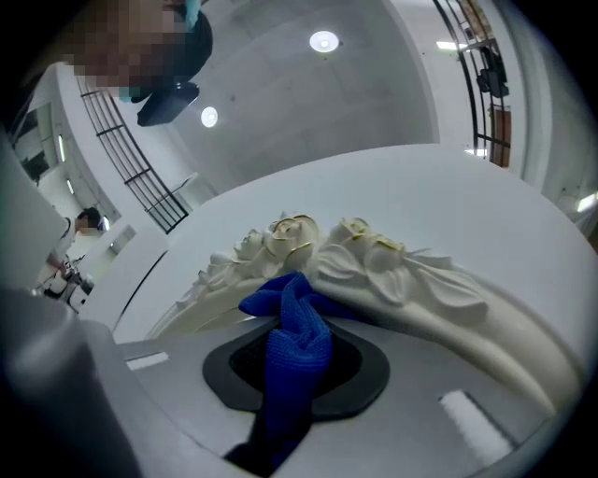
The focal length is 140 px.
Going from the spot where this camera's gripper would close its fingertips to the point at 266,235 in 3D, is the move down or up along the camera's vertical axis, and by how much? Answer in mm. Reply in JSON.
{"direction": "up", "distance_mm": 59}

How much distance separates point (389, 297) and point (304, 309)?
53mm

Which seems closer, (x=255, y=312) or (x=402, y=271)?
(x=402, y=271)

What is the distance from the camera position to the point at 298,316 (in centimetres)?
8.2

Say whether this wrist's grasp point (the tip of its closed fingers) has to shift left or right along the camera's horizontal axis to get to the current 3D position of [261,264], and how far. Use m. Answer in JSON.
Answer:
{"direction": "left", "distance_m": 0.029}

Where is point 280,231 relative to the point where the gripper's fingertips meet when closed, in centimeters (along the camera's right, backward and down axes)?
(-0.9, -2.5, -6.3)

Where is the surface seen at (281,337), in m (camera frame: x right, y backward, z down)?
(-0.009, -0.070, 0.054)

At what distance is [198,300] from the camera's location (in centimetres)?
15.0

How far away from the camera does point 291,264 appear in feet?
0.38

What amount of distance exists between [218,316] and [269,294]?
10.8 cm

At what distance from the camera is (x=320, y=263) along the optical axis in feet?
0.34

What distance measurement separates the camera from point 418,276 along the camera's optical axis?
65 millimetres

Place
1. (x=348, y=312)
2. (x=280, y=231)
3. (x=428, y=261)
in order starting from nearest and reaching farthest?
(x=428, y=261) < (x=348, y=312) < (x=280, y=231)

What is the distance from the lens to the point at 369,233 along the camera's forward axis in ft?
0.30

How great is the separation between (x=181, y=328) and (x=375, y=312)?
231mm

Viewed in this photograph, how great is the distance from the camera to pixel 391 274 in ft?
0.24

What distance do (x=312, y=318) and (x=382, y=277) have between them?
0.163 ft

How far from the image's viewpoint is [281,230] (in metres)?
0.13

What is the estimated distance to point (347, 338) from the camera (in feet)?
0.21

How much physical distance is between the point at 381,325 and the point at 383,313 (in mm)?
13

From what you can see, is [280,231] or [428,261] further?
[280,231]

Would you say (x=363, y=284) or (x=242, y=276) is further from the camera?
(x=242, y=276)

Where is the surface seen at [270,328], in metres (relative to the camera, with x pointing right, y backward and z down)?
(-0.016, -0.076, 0.052)

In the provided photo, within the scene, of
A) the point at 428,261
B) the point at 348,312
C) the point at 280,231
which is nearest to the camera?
the point at 428,261

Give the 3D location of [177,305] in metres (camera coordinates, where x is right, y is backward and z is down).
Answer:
(-0.177, -0.158, 0.095)

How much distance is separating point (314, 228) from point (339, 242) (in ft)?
0.10

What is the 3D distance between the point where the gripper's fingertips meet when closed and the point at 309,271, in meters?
0.03
